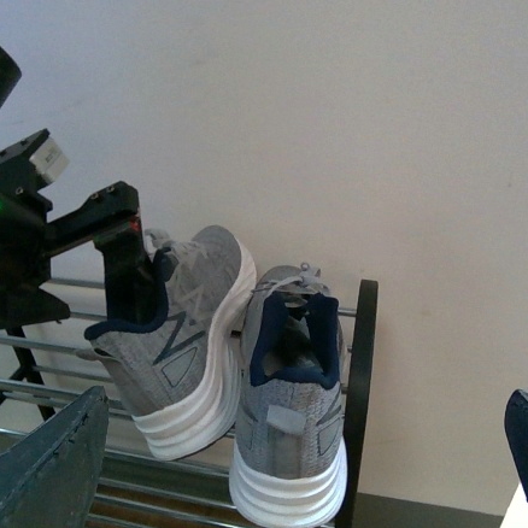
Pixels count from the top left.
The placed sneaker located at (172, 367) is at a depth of 13 in.
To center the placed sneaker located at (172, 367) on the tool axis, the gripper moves 3 in left and 5 in down.
